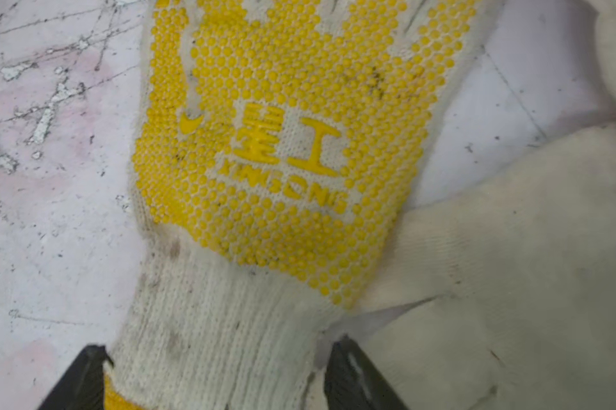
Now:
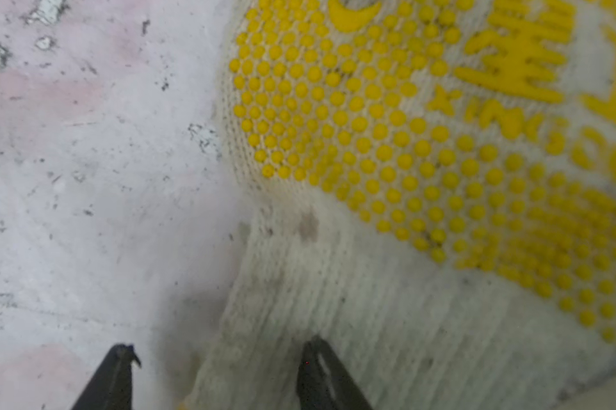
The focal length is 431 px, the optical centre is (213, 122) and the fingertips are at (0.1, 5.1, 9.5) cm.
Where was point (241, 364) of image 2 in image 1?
[137, 338]
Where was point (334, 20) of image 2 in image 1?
[181, 126]
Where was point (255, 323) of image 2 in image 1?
[144, 313]
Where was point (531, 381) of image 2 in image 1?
[295, 333]
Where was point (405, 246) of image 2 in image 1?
[216, 254]
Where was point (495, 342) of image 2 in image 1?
[273, 310]
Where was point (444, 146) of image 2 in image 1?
[221, 193]
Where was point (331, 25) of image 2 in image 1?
[179, 130]
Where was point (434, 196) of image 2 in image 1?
[219, 221]
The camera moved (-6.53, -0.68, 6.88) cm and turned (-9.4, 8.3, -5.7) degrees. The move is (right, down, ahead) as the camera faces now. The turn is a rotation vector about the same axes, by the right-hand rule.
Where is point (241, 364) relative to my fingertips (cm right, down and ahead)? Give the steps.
In image 1: (137, 338)
Lens distortion: small
Without the rotation = (137, 338) rotated by (9.4, -8.3, 5.7) degrees = (60, 251)
Shift in x = 60 - 241 = -181 px
Pixels from centre = 60 - 213 = -153 px
Depth = (focal length × move right - pixels from centre × move ahead) / shift = (431 × (-6.53) - (-153) × 6.88) / (-181) = (-2814.43 - (-1052.64)) / (-181) = -1761.79 / (-181) = 9.7 cm
Right of the camera ≈ 0.6 cm
Down from the camera ≈ 5.1 cm
Offset = (right, down, depth) - fingertips = (0.6, 5.1, 9.7) - (0.1, 5.1, 9.5) = (0.5, 0.0, 0.2) cm
Is that point where the fingertips would close? yes
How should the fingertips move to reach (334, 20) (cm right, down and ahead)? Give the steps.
In image 1: (181, 126)
Lens distortion: small
Without the rotation = (181, 126) rotated by (9.4, -8.3, 5.7) degrees = (120, 48)
Shift in x = 120 - 334 = -214 px
Pixels from centre = 120 - 213 = -93 px
Depth = (focal length × move right - pixels from centre × move ahead) / shift = (431 × (-6.53) - (-93) × 6.88) / (-214) = (-2814.43 - (-639.84)) / (-214) = -2174.59 / (-214) = 10.2 cm
Right of the camera ≈ 2.9 cm
Down from the camera ≈ -2.2 cm
Offset = (right, down, depth) - fingertips = (2.9, -2.2, 10.2) - (0.1, 5.1, 9.5) = (2.8, -7.3, 0.7) cm
Is that point where the fingertips would close? no
